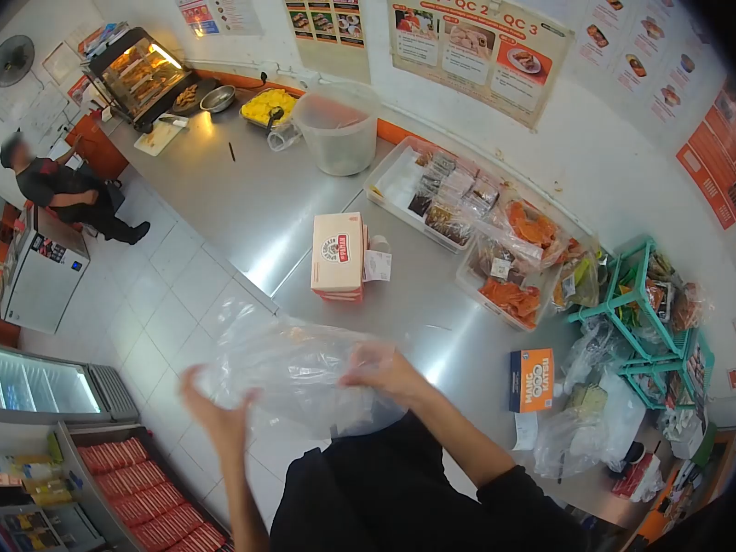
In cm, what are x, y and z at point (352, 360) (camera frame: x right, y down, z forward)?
(-2.1, 12.0, 38.9)

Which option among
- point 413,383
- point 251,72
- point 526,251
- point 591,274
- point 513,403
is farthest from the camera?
point 251,72

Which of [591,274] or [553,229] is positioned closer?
[591,274]

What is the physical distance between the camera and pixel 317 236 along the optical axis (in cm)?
63.5

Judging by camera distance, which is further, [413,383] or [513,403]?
[513,403]

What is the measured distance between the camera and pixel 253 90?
106.1 centimetres

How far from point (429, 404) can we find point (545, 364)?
0.485 metres

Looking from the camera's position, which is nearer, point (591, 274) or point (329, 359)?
point (329, 359)

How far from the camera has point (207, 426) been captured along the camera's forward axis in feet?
1.060

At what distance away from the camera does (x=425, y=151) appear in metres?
0.883

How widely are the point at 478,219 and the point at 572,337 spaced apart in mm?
478

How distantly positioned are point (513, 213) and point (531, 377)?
470 millimetres

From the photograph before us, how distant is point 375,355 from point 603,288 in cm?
71.6

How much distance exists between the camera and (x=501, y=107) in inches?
21.69

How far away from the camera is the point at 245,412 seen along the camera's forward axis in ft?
1.172

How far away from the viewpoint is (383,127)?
36.56 inches

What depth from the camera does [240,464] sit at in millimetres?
313

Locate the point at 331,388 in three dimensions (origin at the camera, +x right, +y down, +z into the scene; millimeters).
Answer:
(-52, 168, 398)

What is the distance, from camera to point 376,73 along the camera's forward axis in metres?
0.694

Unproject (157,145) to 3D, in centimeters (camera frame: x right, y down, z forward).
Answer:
(-107.0, -68.9, 104.0)

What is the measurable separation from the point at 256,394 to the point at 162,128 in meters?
1.519

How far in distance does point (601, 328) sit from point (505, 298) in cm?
33.4

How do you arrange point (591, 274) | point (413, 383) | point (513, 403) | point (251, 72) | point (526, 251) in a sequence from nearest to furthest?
point (413, 383) → point (591, 274) → point (513, 403) → point (526, 251) → point (251, 72)
